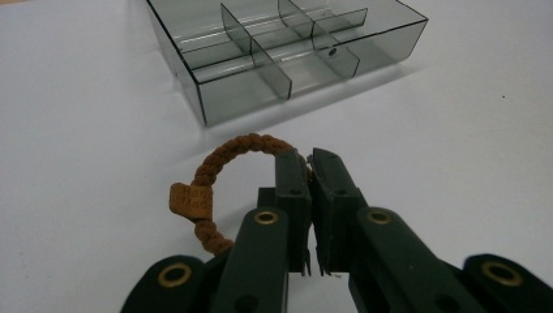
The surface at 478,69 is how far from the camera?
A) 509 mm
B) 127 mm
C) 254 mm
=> C
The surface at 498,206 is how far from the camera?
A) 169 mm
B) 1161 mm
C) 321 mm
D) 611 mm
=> A
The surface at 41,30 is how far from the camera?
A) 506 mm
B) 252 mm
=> B
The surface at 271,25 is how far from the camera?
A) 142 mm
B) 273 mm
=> B
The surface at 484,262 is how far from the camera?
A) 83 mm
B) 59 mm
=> B
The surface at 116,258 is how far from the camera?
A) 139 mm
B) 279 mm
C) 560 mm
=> A
